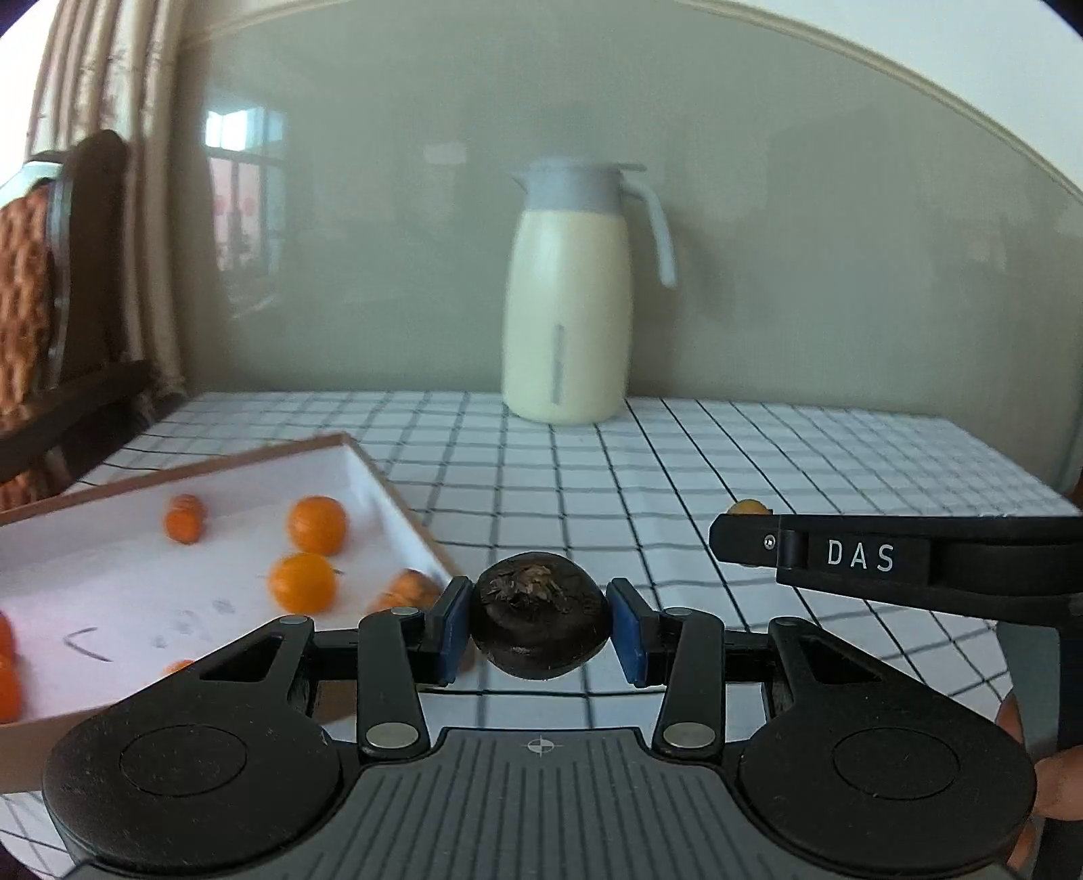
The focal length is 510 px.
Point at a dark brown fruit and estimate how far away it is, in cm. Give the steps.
Location: (539, 615)
Edge pixels: (482, 651), (591, 579)
Span in pixels = sqrt((591 - 482)**2 + (651 - 579)**2) = 131 px
True span ~ 3.5 cm
Distance = focal length * true span / span in pixels = 510 * 3.5 / 131 = 13.6 cm
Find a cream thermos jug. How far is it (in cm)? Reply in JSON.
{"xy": [569, 273], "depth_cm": 45.4}
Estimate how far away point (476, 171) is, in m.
0.525
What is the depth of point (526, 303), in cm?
47.6
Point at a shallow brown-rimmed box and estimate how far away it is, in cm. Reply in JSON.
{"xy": [156, 609], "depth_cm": 22.3}
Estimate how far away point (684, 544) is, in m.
0.330
